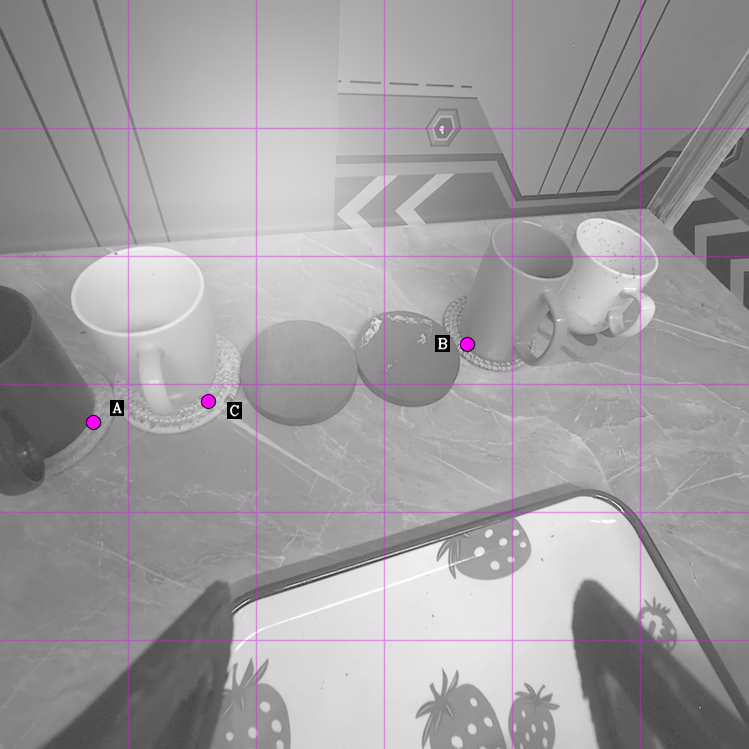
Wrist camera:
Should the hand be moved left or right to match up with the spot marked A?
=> left
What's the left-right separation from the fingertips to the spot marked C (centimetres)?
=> 16.9 cm left
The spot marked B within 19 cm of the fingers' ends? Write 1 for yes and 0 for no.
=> 0
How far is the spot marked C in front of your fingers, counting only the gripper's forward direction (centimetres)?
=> 26.0 cm
